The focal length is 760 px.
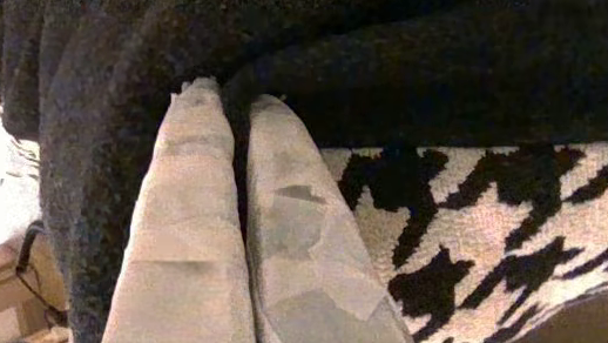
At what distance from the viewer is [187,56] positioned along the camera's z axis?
137 mm

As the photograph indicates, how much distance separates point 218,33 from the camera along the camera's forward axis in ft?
0.452

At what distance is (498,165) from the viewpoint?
14.4 centimetres

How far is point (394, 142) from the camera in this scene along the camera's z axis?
140mm

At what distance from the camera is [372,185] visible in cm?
14.1

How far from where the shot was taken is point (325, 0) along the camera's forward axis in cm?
13.8
